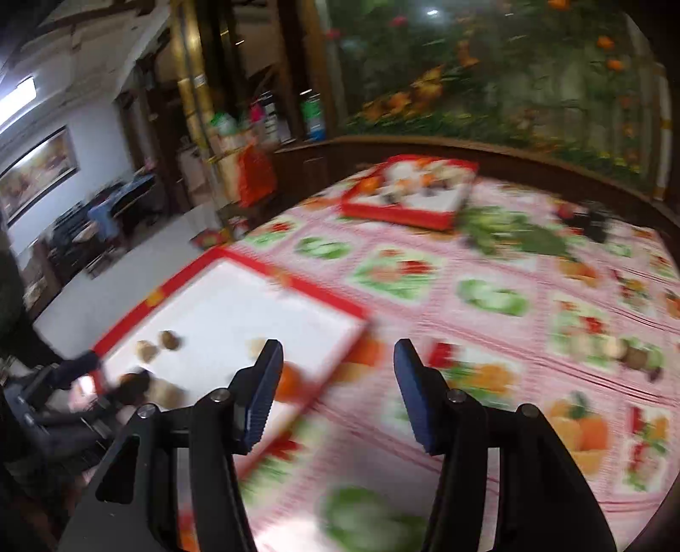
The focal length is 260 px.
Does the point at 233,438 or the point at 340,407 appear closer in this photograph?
the point at 233,438

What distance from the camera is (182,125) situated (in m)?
3.429

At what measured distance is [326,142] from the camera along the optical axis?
1.311 metres

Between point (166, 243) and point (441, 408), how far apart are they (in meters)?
3.106

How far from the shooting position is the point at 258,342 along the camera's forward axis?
0.238 m

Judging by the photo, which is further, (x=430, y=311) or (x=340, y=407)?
(x=430, y=311)

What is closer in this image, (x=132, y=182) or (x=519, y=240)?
(x=519, y=240)

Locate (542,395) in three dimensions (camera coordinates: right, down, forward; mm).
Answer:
(174, 98, 153)

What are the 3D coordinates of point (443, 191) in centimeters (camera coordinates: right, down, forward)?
(20.8, -17.4, 46.1)

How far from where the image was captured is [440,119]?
1.021 metres

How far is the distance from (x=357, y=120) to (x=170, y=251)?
2.159 metres

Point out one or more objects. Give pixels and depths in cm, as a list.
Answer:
- smaller red tray (395, 216): 38.9 cm

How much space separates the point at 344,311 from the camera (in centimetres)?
25.5

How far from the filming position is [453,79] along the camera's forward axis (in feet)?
2.734

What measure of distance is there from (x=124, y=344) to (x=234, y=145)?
1.792 metres

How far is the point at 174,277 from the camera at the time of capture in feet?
1.034

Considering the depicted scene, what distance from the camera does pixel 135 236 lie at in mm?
2910

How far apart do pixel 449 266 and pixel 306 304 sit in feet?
0.588
